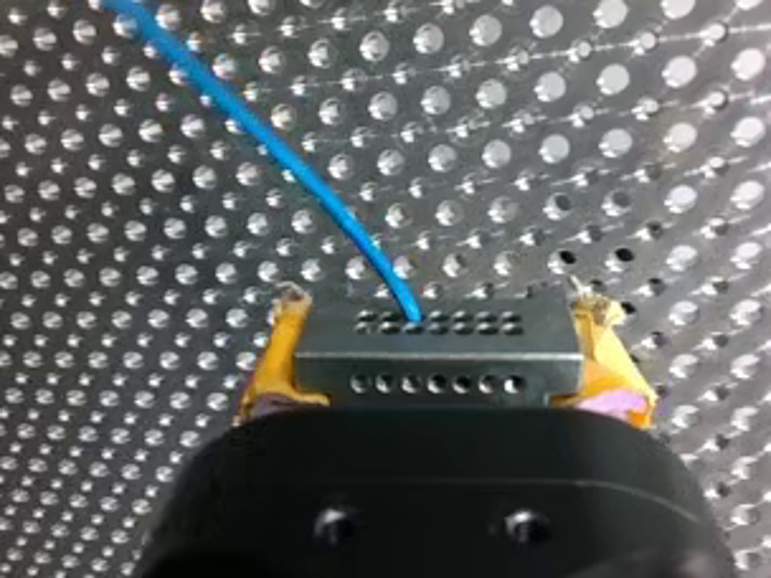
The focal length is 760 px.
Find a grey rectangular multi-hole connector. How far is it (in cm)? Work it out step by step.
Pixel: (488, 353)
Endpoints: (298, 359), (576, 346)
Size in pixels = √((576 - 298)² + (359 - 346)²) = 278 px
Actual size ≈ 4.1 cm
Depth = focal length · actual size / size in pixels = 760 · 4.1 / 278 = 11.2 cm
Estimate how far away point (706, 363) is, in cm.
29.6
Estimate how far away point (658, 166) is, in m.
0.26
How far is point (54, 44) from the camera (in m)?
0.31
